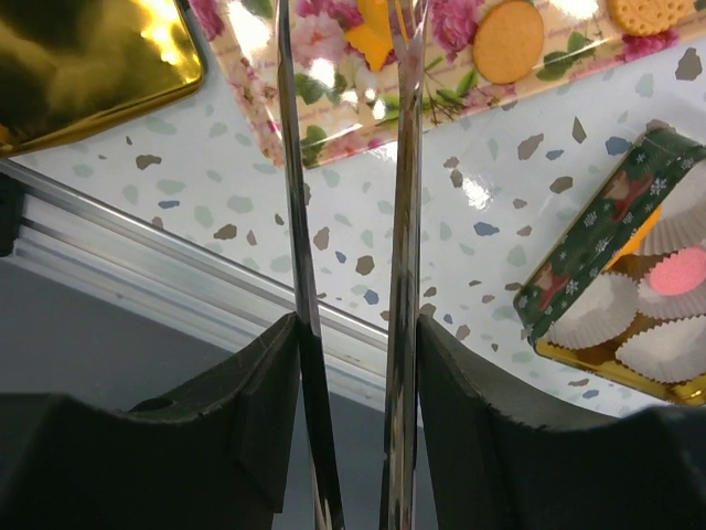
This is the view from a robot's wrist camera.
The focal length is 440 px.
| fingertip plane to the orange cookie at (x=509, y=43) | 17.8 cm |
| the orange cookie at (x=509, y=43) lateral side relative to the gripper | Right |
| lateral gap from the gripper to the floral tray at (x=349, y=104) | 0.7 cm left |
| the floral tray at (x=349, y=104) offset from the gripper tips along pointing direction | 17.7 cm |
